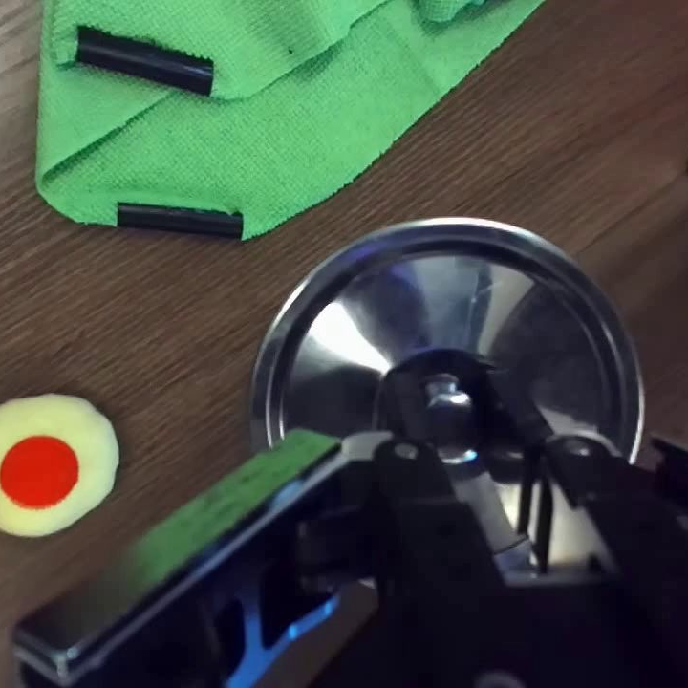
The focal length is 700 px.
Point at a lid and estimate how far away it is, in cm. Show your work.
Pixel: (462, 285)
Edge pixels: (269, 332), (629, 338)
Span in the image = √((629 - 269)² + (338 - 332)²) = 360 px
Real span ≈ 9.6 cm
Distance from the camera = focal length · real span / span in the image = 700 · 9.6 / 360 = 18.7 cm
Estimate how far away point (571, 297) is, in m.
0.185
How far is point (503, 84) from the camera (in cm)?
30.4
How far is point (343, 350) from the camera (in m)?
0.180
